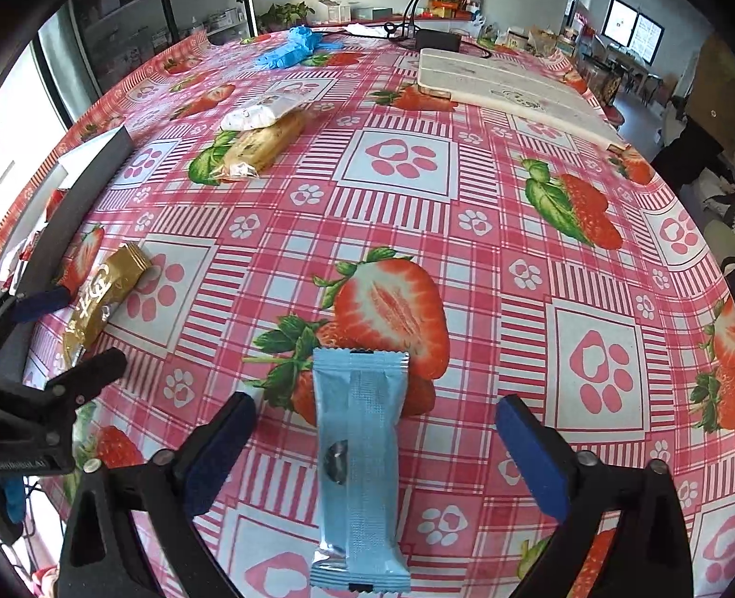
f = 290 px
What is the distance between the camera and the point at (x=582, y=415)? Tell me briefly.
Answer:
Close to 4.1 inches.
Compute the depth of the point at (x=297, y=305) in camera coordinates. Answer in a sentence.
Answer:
The point at (x=297, y=305) sits about 5.2 inches away.
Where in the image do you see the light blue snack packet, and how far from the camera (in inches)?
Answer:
(x=358, y=462), 3.5 inches
